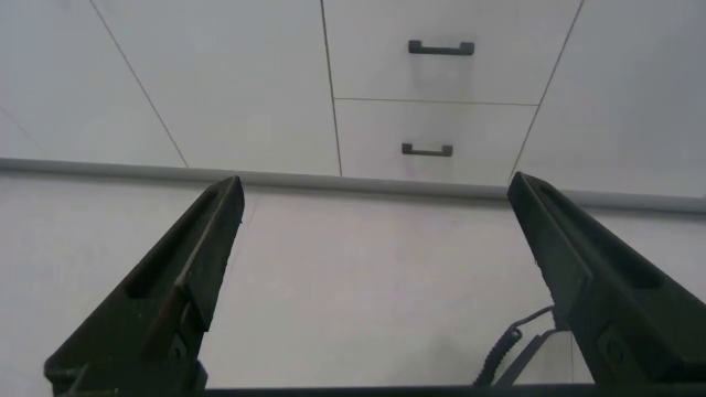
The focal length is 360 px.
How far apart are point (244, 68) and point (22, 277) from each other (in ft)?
2.42

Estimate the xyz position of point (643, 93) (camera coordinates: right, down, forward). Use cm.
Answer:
(50.9, -19.4, 62.9)

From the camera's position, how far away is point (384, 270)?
0.83 meters

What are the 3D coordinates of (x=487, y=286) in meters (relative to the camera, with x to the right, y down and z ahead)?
(0.298, 0.180, 0.803)

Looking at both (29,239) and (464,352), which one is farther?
(29,239)

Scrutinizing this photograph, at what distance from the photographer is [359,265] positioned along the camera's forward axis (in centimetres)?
84.7

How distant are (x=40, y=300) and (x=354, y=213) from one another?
0.75 m

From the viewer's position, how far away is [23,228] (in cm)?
94.6

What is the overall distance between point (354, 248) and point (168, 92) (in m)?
0.53

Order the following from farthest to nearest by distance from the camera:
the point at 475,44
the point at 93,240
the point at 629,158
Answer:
the point at 93,240
the point at 629,158
the point at 475,44

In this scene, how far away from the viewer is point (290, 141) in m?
0.81

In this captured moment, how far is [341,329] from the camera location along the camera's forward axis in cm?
75.5

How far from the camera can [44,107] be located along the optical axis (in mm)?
825

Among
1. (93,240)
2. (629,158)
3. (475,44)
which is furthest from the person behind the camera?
(93,240)

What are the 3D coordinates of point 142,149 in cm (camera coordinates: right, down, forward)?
(-51.2, -13.5, 89.4)

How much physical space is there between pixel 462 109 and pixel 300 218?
47.0 cm

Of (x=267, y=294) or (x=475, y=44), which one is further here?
(x=267, y=294)

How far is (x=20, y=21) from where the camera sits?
2.193ft

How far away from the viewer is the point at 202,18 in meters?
0.62

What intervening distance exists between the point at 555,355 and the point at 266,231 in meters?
0.68

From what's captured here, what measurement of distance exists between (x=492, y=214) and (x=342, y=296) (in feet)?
1.43

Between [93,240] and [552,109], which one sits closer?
[552,109]

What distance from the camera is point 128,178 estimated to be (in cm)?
105.2
